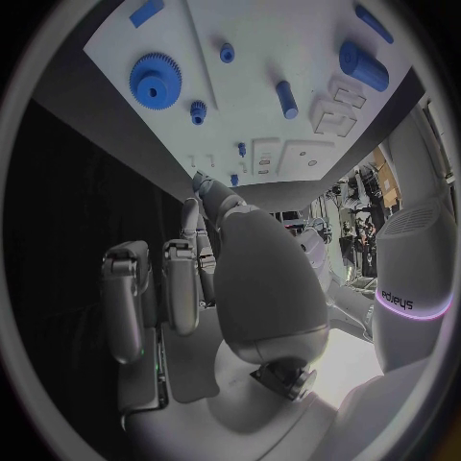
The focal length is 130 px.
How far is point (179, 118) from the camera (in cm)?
15.2
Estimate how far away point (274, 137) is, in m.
0.198
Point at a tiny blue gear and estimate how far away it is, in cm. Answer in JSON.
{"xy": [199, 112], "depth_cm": 13.3}
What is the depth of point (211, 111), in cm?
14.9
